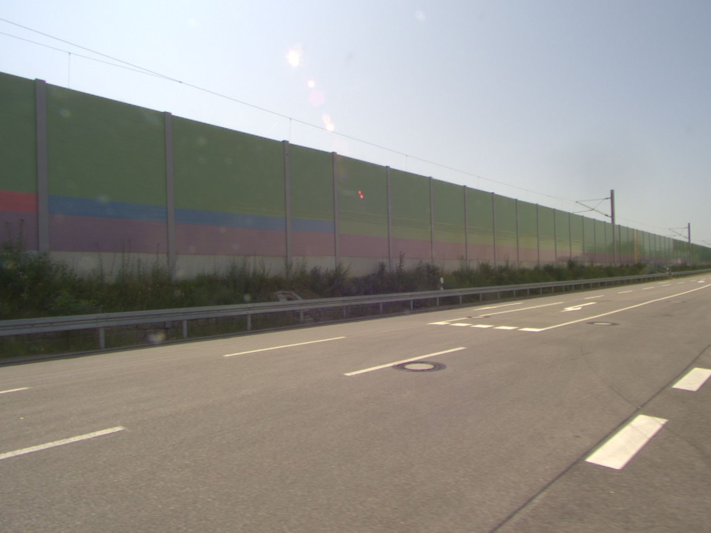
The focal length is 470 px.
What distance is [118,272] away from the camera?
1499cm

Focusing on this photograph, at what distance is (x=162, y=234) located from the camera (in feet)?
52.4

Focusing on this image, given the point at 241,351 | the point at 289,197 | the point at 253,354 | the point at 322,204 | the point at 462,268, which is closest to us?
the point at 253,354

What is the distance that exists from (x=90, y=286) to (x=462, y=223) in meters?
21.1

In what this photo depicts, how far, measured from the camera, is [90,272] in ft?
47.4

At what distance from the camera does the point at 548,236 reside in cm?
3911

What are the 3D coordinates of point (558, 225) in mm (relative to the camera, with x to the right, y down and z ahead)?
(18268, -3534, 40803)

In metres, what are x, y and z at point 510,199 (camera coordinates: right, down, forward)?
(11.59, -4.76, 34.17)

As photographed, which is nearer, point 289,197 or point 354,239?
point 289,197

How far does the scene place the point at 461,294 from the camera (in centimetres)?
2291

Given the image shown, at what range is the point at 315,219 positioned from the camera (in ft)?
67.8

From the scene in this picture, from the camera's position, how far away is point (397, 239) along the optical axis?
80.6 feet

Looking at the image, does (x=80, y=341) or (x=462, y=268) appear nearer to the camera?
(x=80, y=341)

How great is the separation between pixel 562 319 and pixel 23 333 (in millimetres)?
13909

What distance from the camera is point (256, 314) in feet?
48.5

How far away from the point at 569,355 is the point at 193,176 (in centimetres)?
1362

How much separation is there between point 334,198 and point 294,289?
16.2 ft

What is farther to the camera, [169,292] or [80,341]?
[169,292]

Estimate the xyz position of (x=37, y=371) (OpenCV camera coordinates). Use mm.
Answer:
(-5328, 1697, 8318)

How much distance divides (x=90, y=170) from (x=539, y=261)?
32.4 metres

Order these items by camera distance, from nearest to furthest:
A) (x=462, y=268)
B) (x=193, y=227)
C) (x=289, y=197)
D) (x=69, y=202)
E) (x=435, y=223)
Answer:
(x=69, y=202)
(x=193, y=227)
(x=289, y=197)
(x=435, y=223)
(x=462, y=268)

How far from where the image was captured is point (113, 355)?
1005 centimetres

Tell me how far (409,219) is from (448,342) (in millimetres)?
16138
